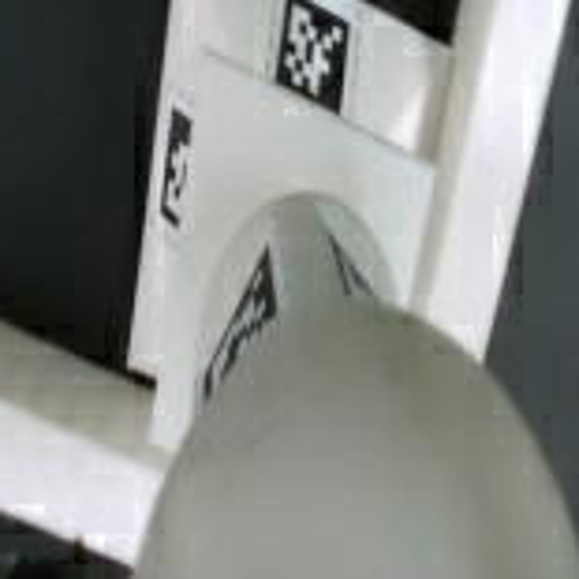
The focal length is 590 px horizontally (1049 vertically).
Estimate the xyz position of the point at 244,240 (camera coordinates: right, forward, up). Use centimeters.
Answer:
(-0.9, 12.5, 0.6)

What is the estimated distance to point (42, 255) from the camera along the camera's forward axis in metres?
0.199

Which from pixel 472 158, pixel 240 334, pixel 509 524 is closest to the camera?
pixel 509 524

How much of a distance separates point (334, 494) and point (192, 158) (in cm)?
8.0

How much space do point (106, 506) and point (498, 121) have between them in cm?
13.3

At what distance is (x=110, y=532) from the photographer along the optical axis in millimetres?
185

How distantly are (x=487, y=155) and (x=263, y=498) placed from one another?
0.124 meters

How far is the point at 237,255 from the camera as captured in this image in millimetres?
126

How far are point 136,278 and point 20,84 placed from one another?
4.8 cm

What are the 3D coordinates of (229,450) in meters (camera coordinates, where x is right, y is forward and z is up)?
(-0.007, 0.067, -0.010)

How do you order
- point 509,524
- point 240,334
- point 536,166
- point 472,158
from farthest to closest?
point 536,166, point 472,158, point 240,334, point 509,524

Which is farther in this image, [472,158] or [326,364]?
[472,158]

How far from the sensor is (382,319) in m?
0.076

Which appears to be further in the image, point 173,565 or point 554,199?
point 554,199

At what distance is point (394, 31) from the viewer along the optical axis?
18.0 cm

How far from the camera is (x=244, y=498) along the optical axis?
6.3cm

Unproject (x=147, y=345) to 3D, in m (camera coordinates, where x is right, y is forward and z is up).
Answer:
(-0.047, 0.197, -0.010)

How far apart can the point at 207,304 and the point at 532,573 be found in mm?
84

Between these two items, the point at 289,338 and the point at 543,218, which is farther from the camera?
the point at 543,218

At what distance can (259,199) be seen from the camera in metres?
0.134

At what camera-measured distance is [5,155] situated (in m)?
0.193

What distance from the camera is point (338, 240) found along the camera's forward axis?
11.2cm

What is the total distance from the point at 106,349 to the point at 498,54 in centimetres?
13.7
